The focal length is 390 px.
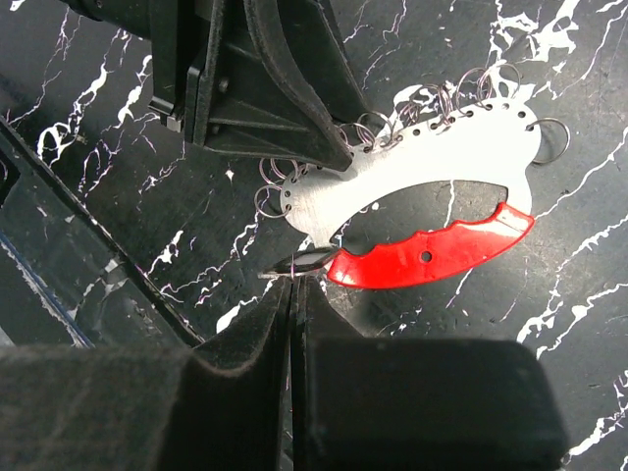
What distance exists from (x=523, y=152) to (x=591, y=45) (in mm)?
63

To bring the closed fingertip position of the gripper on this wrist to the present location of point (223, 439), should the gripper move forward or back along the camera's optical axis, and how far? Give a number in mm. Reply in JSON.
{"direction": "back", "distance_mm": 96}

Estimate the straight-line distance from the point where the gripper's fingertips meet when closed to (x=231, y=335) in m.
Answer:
0.064

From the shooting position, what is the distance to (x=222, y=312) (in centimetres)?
25.8

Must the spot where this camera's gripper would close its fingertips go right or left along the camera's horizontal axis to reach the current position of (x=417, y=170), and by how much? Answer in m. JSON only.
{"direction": "right", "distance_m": 0.067}

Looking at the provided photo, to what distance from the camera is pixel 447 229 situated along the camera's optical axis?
217 mm

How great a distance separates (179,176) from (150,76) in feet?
0.247

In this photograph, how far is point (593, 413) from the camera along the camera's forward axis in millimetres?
200

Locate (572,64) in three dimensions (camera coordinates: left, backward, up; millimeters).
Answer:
(-136, -202, 93)

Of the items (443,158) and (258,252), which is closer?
(443,158)

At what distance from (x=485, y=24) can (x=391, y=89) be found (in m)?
0.061

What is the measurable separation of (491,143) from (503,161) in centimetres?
1.2

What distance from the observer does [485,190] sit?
8.42 inches

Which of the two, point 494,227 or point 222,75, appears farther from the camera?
point 494,227

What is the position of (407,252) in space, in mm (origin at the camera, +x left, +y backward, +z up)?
(-54, -222, -8)

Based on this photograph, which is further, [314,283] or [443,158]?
[443,158]

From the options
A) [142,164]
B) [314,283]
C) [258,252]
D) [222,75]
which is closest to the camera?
[314,283]

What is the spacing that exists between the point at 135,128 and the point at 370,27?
17.4cm

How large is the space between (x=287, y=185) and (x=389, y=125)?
71mm

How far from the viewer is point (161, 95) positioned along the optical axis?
0.171 m

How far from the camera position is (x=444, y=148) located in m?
0.218

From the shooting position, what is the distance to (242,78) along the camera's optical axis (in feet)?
0.553

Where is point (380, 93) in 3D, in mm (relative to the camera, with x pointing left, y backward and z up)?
(-39, -229, 86)

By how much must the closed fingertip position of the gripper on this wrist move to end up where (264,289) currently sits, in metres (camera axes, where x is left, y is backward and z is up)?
(0.024, -0.101, -0.016)

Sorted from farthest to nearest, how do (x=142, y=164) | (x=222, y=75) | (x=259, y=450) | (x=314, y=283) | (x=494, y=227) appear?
(x=142, y=164), (x=494, y=227), (x=222, y=75), (x=314, y=283), (x=259, y=450)

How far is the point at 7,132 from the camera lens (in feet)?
1.008

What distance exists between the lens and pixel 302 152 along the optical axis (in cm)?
20.3
